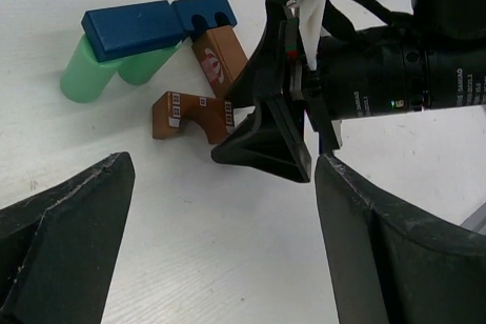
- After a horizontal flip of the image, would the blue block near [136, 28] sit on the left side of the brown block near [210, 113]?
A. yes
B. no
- B
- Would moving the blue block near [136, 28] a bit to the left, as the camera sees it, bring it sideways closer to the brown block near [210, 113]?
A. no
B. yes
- A
